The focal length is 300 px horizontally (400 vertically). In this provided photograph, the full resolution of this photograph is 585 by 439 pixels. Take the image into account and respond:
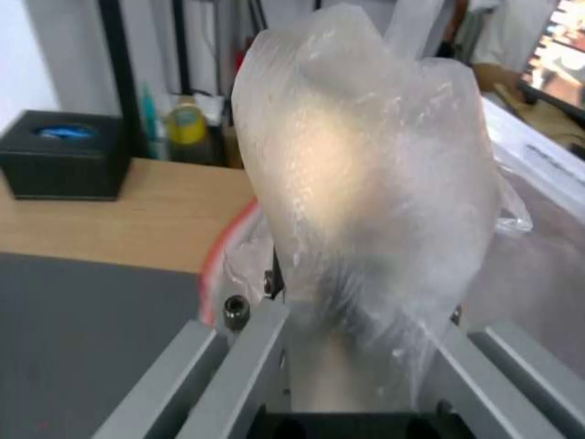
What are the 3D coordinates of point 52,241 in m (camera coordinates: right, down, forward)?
(-0.463, 0.026, 0.568)

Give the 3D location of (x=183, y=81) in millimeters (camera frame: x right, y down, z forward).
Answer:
(-492, -476, 1328)

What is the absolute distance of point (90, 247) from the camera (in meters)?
0.571

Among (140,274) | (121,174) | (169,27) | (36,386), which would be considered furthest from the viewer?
(169,27)

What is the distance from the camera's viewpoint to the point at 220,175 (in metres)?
0.750

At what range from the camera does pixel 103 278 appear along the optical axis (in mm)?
535

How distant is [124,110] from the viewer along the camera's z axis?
0.815 m

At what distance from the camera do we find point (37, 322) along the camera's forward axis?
47.5 centimetres

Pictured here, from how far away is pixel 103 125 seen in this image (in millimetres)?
657

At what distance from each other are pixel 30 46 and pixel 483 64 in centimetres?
188.4

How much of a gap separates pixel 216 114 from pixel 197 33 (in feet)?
1.985

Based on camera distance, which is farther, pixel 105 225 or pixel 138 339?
pixel 105 225

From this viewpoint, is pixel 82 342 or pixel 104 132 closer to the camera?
pixel 82 342

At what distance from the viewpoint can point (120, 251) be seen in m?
0.576

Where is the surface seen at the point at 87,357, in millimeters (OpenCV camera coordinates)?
(-317, 154, 456)

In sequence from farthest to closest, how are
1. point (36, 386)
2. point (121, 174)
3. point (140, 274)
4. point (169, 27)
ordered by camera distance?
point (169, 27)
point (121, 174)
point (140, 274)
point (36, 386)

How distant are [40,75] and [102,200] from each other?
9.93 inches

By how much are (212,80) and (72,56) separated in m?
1.106

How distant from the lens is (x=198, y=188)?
0.713 m

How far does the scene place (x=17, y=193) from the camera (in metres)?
0.606

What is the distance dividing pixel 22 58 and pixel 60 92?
76mm

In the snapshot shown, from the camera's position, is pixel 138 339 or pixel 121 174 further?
pixel 121 174

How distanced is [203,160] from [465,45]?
1.668 m
